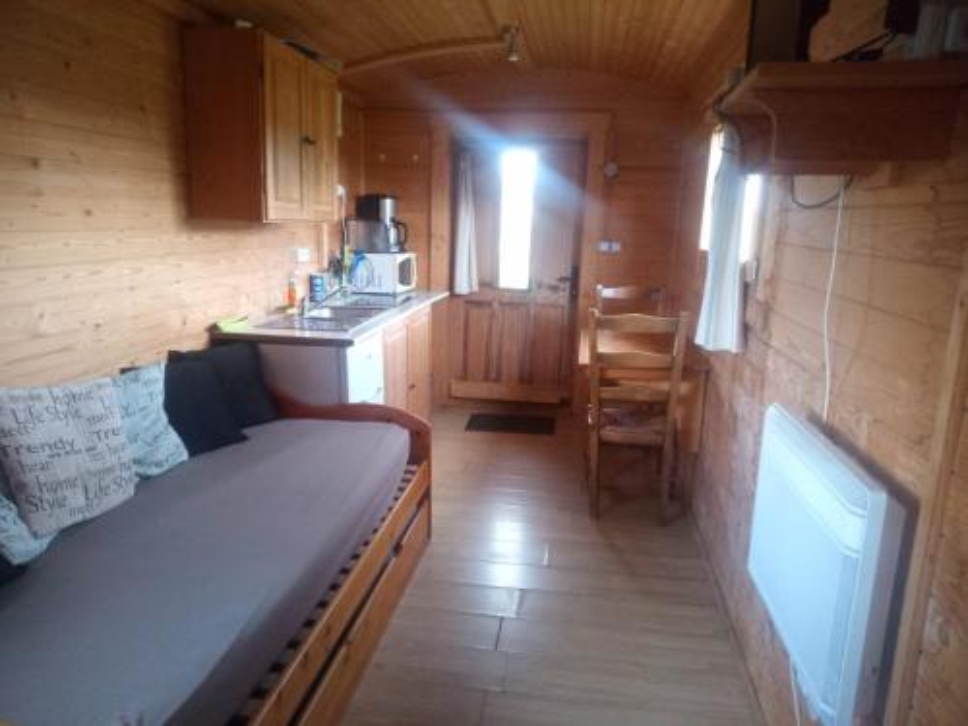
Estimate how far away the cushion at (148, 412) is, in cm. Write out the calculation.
Endpoints: (136, 366), (163, 473)
Real size ≈ 37.4 cm
Apparent size = √((163 − 136)² + (473 − 366)²) = 110 px
Focal length ≈ 660 px
Distance from the camera = focal length × real size ÷ apparent size = 660 × 37.4 ÷ 110 = 224.4 cm
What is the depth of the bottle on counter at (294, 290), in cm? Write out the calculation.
Endpoints: (295, 273), (293, 308)
Real size ≈ 20.2 cm
Apparent size = √((295 − 293)² + (308 − 273)²) = 35 px
Distance from the camera = focal length × real size ÷ apparent size = 660 × 20.2 ÷ 35 = 380.9 cm
